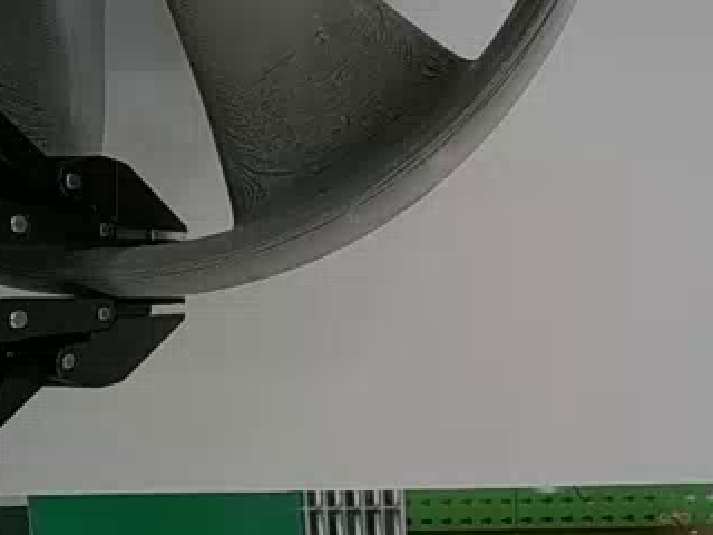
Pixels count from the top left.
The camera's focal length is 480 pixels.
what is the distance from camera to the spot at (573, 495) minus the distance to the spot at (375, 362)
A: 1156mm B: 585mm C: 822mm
C

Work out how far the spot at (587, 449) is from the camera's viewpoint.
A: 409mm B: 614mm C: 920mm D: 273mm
D

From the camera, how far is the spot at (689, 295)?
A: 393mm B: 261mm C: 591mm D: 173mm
B

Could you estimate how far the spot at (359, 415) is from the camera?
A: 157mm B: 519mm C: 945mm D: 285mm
D

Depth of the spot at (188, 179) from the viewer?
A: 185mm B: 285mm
B

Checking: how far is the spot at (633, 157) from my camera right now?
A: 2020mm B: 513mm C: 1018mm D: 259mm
D

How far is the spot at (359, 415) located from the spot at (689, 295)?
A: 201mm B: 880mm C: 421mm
A

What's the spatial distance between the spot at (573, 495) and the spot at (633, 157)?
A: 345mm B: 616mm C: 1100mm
C

